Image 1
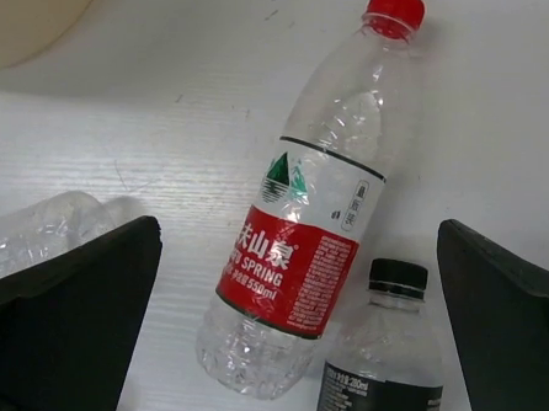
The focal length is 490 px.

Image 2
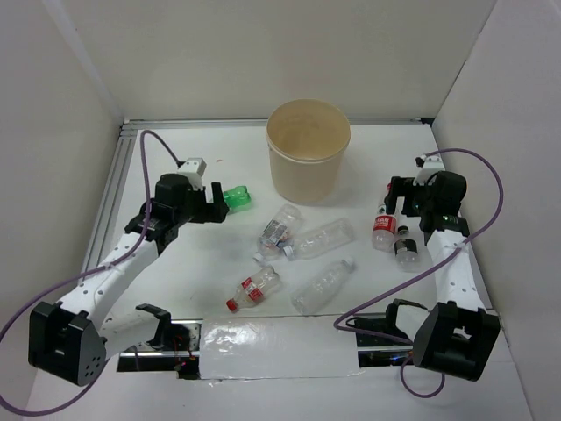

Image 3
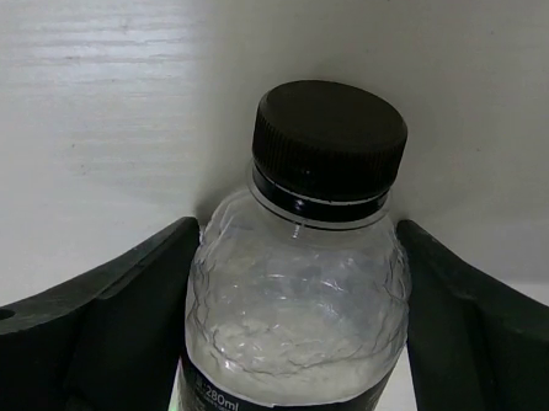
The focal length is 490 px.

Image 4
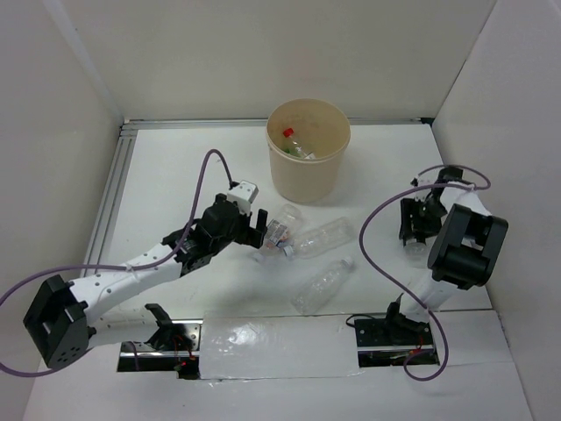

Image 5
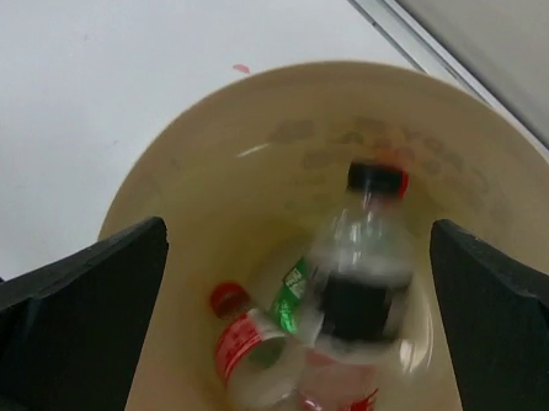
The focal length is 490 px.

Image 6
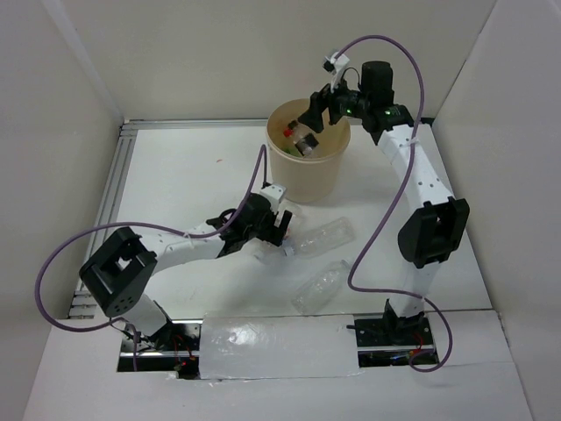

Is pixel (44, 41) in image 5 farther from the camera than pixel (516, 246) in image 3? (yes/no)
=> yes
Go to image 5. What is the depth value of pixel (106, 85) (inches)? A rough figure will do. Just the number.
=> 22
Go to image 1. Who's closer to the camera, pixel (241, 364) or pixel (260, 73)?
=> pixel (241, 364)
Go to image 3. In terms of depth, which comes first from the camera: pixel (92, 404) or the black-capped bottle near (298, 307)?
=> pixel (92, 404)
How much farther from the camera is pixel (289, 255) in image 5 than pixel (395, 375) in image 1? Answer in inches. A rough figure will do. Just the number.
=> 7
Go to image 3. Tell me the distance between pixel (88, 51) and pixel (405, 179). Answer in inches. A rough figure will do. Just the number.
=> 3
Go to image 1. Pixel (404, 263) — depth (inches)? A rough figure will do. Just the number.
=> 10
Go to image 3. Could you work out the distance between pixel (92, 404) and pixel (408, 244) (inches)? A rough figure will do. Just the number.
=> 3
